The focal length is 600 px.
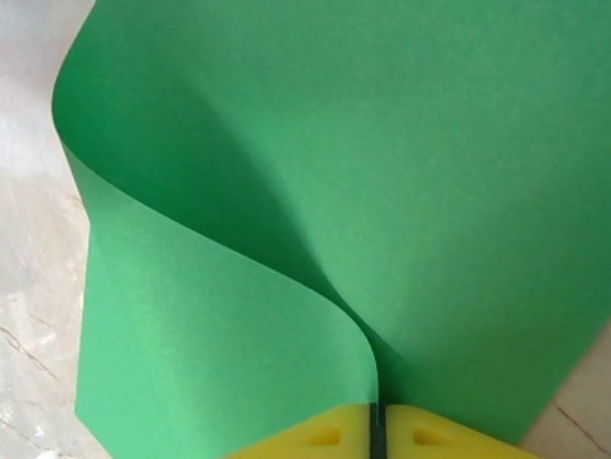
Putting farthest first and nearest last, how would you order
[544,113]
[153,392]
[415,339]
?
[153,392] → [415,339] → [544,113]

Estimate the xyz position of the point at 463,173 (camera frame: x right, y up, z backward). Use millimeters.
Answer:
(19, 7, -71)

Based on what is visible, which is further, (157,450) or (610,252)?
(157,450)

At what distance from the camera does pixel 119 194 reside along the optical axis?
0.401 ft

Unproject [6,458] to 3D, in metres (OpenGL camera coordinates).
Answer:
(-0.105, -0.081, -0.226)

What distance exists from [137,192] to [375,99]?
60 millimetres

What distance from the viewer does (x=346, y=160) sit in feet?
0.27

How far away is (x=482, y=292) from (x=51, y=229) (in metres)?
0.11

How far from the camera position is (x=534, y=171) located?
0.07m

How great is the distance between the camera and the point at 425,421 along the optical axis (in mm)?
81

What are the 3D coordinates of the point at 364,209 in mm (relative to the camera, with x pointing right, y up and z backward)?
(8, 3, -83)

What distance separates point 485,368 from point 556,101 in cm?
3.6

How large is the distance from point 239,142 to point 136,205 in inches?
1.33

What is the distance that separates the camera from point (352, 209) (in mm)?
84

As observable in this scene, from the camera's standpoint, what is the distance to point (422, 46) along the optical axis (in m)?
0.07

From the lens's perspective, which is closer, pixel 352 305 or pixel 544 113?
pixel 544 113

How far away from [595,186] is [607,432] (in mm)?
31

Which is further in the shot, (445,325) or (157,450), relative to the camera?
(157,450)

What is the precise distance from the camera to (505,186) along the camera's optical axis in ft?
0.22

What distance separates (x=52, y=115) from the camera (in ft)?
0.42

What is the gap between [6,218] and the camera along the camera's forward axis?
16.5 centimetres

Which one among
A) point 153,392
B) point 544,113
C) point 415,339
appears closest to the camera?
point 544,113
